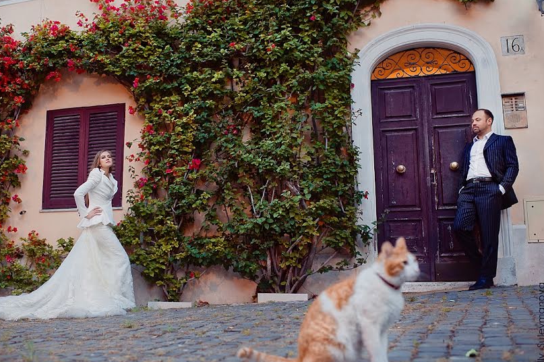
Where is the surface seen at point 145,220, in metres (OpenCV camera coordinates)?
(-1.80, 0.56, 8.16)

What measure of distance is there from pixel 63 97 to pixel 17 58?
911 mm

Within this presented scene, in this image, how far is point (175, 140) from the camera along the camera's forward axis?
8152mm

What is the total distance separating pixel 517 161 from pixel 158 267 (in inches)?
191

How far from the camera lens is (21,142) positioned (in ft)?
30.2

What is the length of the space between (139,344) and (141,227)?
3.91 meters

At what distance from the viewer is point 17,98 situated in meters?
8.85

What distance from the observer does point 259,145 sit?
25.7 ft

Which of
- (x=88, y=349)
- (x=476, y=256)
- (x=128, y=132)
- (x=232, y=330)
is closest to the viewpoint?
(x=88, y=349)

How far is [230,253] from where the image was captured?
7.72 metres

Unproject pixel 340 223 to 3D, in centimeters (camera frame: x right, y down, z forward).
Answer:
(90, 55, 752)

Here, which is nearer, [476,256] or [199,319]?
[199,319]

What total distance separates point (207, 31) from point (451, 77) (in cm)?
358

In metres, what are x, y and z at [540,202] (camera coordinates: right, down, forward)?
(3.39, 0.27, 7.28)

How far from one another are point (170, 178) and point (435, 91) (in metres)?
3.92

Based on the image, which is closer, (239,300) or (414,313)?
(414,313)

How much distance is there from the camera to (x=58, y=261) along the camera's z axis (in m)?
8.43

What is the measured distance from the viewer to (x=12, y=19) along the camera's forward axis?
31.4 ft

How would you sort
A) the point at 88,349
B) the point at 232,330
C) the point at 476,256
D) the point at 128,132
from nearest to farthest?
1. the point at 88,349
2. the point at 232,330
3. the point at 476,256
4. the point at 128,132

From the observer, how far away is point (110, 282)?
23.2 ft

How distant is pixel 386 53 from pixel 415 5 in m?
0.80

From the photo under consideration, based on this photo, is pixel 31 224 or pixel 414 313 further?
pixel 31 224

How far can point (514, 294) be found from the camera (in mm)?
6248
